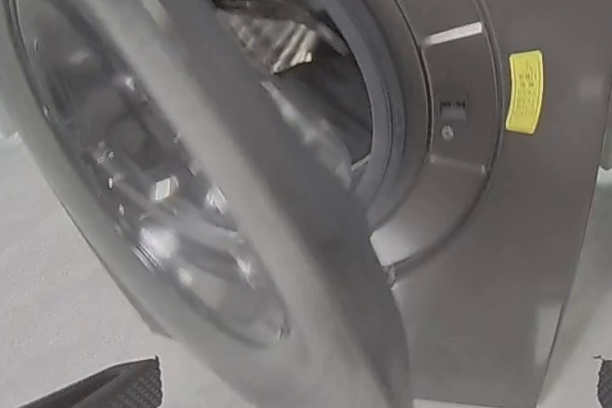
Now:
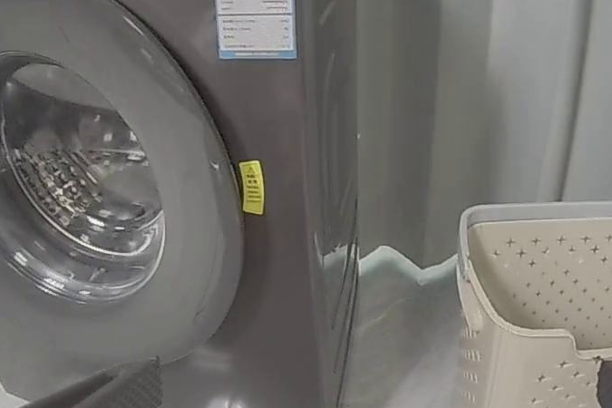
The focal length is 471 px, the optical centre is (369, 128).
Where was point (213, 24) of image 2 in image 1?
out of view
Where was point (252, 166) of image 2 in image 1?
[529, 60]
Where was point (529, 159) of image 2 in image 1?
out of view
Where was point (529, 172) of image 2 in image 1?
out of view
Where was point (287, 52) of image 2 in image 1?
out of view
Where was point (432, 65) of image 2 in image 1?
out of view
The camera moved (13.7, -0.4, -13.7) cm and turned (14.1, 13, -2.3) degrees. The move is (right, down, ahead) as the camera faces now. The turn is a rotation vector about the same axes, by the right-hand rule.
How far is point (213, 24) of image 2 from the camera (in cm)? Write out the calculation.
Match in image 1: out of view, so can't triangulate
Depth by eye ≈ 37.7 cm
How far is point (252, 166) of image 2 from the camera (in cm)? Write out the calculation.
Match in image 1: (529, 60)
Lens distortion: too large to triangulate
Depth by eye ≈ 42.2 cm
